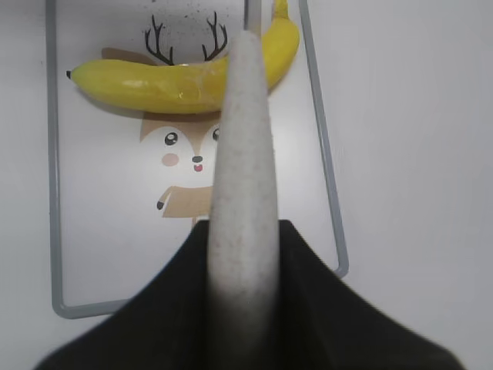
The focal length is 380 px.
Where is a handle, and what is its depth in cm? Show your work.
Position in the image: (244, 177)
Edges: (213, 185), (276, 185)
Apparent size = 276 - 213 = 63 px
Actual size ~ 1.7 cm
Distance from the camera = focal length * actual size / apparent size = 380 * 1.7 / 63 = 10.3 cm
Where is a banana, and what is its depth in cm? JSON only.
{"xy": [178, 81], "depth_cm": 28.5}
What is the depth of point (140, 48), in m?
0.319
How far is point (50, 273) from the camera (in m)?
0.287
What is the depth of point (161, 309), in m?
0.072
